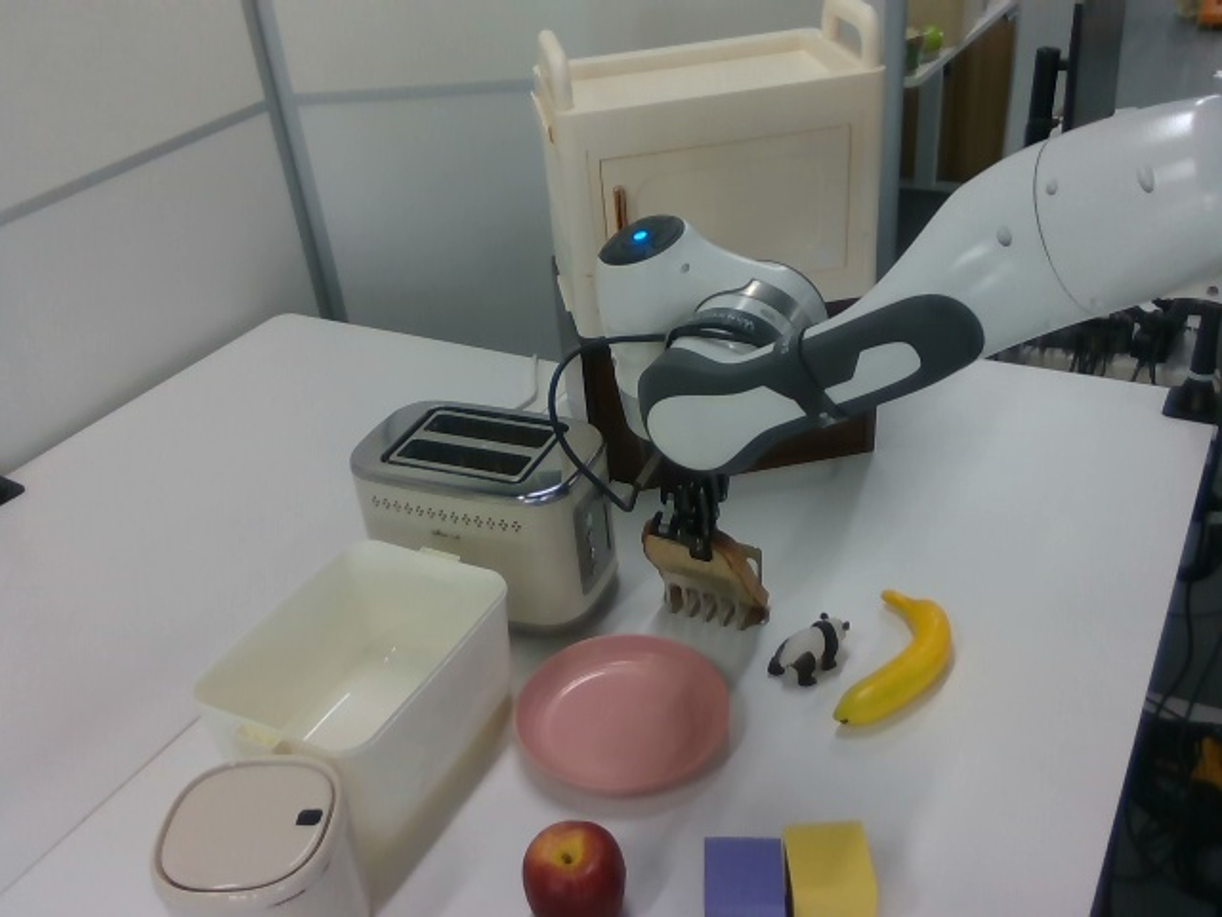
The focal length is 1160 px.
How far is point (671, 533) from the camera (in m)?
1.019
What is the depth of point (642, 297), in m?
0.868
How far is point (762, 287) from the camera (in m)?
0.851
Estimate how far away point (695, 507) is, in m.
1.050
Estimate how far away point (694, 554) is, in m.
1.104
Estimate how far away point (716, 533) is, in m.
1.108
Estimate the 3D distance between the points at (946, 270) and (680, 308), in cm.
23.9
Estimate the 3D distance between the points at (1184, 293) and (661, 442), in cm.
34.3
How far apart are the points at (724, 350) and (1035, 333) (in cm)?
20.4
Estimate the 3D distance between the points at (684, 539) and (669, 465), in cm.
8.1
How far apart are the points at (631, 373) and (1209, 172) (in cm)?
44.9
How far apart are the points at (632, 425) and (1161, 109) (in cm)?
47.2
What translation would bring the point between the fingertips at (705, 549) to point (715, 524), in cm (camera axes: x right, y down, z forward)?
0.7, -2.5, -2.2
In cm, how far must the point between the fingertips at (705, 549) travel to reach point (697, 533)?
5.1
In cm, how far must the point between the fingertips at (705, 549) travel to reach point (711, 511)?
5.1
